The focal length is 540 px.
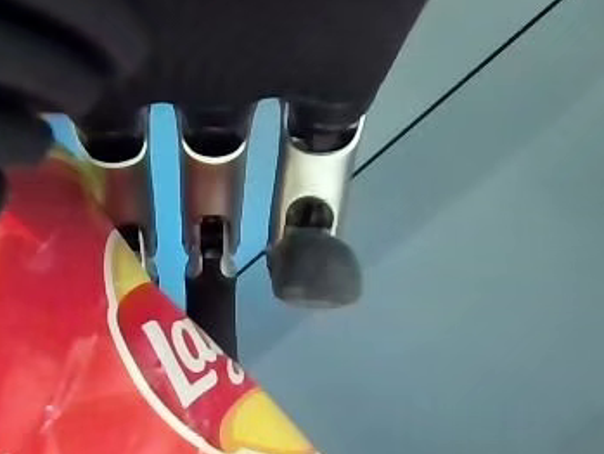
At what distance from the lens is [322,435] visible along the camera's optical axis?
0.902 feet

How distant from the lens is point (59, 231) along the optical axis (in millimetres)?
101

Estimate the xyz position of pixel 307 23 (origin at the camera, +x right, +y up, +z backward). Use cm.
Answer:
(0.0, 3.0, -8.6)

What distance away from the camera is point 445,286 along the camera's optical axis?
275mm

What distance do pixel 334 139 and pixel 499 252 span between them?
0.17m

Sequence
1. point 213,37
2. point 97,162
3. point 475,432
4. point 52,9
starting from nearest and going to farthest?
point 52,9
point 213,37
point 97,162
point 475,432

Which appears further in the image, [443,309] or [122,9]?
[443,309]

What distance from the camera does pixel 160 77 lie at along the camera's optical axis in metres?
0.09

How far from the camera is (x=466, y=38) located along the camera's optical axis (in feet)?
0.94

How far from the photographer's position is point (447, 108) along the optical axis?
28.5 centimetres

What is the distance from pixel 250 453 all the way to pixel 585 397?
0.21 meters

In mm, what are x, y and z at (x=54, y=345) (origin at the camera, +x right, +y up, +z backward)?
(-44, -21, -91)

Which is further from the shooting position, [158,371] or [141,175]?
[141,175]

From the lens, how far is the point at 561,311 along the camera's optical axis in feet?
0.87

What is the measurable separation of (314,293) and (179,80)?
54 millimetres

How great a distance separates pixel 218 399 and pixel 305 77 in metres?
0.06

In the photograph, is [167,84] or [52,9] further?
[167,84]

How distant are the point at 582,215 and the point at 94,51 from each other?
24.8 centimetres

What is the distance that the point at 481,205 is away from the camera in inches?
10.91

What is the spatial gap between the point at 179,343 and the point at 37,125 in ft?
0.16

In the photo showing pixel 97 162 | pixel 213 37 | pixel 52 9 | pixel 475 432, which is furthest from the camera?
pixel 475 432

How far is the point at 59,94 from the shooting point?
0.224 feet

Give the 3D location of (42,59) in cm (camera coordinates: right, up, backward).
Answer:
(-3.0, 2.0, -6.3)
